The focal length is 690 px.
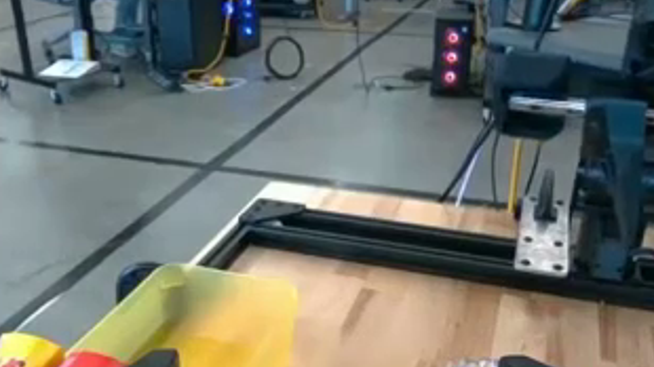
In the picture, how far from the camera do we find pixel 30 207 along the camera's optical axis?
2785mm

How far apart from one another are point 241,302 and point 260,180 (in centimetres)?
254.9

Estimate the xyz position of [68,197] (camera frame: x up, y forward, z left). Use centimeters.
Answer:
(-5.9, 290.2, 112.3)

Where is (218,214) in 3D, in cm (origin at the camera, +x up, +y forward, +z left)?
(-12.9, 279.2, 45.0)

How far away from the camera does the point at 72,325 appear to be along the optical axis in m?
2.035

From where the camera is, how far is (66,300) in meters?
2.167

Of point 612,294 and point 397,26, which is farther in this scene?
point 397,26

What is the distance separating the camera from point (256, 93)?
170.99 inches

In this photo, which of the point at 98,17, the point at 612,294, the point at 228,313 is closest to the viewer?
the point at 228,313

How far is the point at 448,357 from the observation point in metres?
0.569

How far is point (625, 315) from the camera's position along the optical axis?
0.636m

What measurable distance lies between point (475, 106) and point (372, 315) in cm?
371.5

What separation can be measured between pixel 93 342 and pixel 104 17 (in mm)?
4689

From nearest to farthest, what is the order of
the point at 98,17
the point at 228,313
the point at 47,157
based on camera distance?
the point at 228,313, the point at 47,157, the point at 98,17

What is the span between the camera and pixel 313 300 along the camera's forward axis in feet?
2.124

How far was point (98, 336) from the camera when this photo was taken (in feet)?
1.590

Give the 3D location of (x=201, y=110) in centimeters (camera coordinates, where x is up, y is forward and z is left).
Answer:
(41.6, 400.8, 73.7)

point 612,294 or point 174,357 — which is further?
point 612,294

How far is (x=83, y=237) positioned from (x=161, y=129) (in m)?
1.233

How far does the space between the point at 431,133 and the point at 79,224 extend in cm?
190.0

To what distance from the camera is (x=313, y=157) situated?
3.387 m

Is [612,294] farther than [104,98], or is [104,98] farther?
[104,98]

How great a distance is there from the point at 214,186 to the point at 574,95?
269.9 centimetres
